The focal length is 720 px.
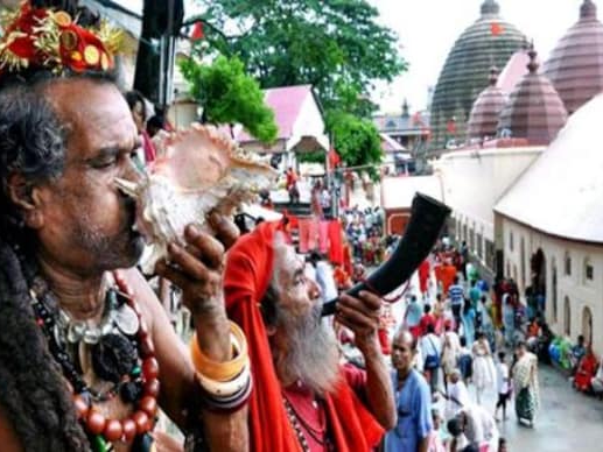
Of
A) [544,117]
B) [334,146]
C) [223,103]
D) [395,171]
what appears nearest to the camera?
[223,103]

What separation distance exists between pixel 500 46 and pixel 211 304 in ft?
145

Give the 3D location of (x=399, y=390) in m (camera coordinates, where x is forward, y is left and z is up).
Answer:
(4.40, -0.60, -1.01)

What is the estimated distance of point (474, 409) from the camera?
7294 millimetres

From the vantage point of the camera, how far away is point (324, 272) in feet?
29.1

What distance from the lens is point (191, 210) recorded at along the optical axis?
1524mm

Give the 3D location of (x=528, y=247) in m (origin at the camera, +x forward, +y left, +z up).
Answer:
(19.50, -6.20, -0.59)

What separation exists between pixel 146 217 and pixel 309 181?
2699cm

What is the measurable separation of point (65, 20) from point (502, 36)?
44.7 meters

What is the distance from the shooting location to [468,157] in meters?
25.1

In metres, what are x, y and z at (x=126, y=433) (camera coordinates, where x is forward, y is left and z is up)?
(1.64, 0.39, -0.47)

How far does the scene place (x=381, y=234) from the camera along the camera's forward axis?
31.2m

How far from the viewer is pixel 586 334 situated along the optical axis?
1490cm

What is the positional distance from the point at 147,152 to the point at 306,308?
0.98m

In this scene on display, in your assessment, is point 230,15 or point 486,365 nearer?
point 486,365

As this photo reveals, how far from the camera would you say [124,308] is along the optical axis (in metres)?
1.77

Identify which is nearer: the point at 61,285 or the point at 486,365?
the point at 61,285

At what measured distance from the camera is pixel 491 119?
91.4 feet

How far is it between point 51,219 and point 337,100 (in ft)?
94.7

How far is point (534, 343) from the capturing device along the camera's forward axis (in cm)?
1471

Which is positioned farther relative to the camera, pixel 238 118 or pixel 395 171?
pixel 395 171

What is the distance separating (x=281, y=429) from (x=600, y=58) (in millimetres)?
26853

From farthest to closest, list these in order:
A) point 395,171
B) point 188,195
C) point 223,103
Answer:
1. point 395,171
2. point 223,103
3. point 188,195
